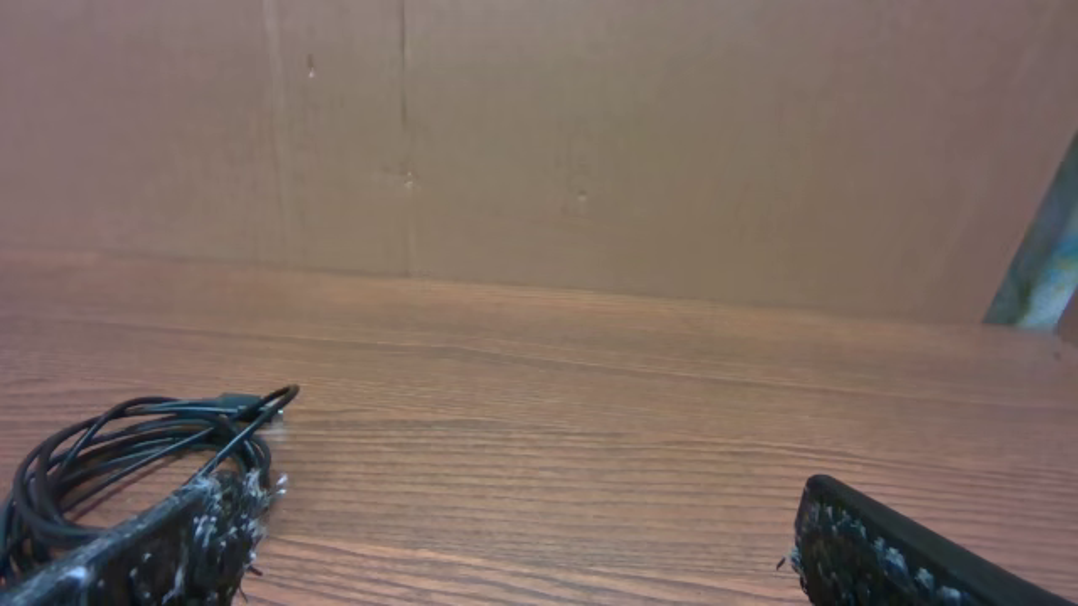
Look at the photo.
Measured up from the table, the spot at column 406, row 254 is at 27 mm.
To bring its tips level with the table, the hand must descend 186 mm.
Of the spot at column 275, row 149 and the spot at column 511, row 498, the spot at column 275, row 149 is higher.
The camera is 258 mm above the table.
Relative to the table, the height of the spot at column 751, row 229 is 90 mm.
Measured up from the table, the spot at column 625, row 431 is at 0 mm.
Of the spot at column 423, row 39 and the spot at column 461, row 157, the spot at column 461, row 157 is lower.
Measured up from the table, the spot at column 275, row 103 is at 188 mm.
